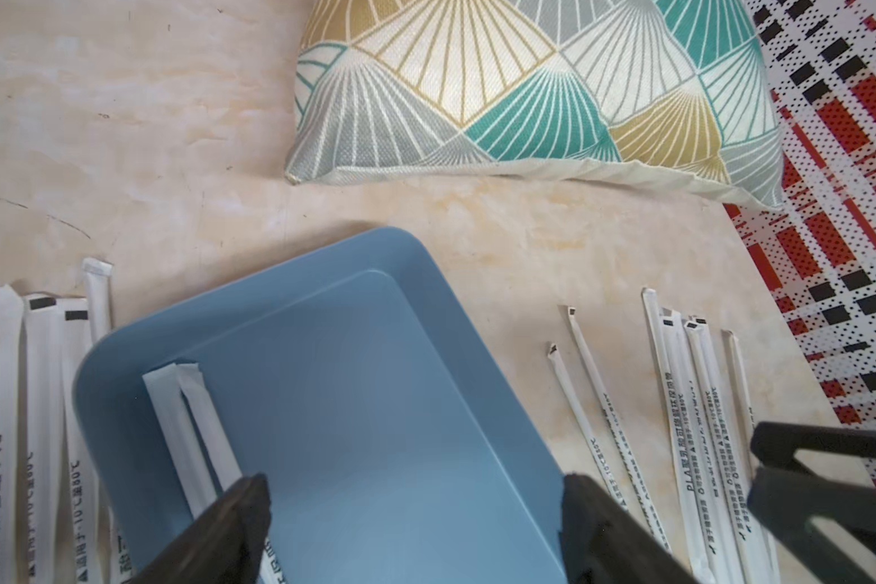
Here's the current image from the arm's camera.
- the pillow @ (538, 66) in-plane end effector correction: Right by 73 mm; up by 93 mm
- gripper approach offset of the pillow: 184 mm
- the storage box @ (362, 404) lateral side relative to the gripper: Left
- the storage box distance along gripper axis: 109 mm
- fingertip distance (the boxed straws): 146 mm
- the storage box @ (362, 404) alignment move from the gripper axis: Left by 29 mm; down by 75 mm
